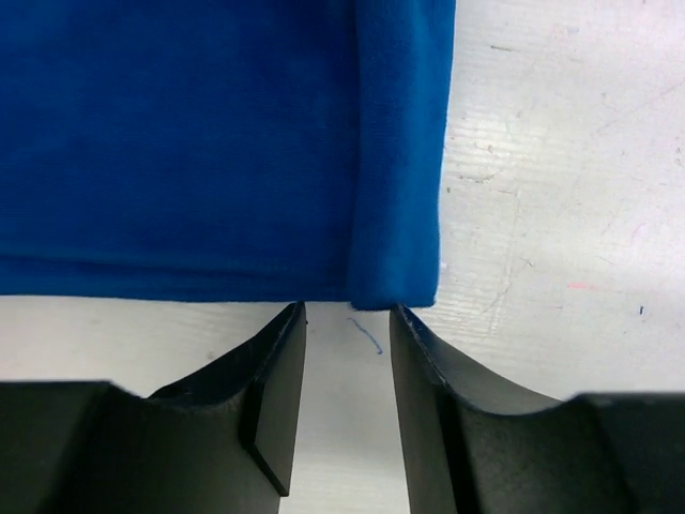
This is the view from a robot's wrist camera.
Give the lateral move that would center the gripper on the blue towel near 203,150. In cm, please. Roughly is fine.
Roughly 6 cm left.
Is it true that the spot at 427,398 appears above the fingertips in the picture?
No.
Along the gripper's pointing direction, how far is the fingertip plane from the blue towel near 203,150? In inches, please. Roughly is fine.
Roughly 3 in ahead of the tips.
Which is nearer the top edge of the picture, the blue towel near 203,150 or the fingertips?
The blue towel near 203,150 is closer to the top edge than the fingertips.
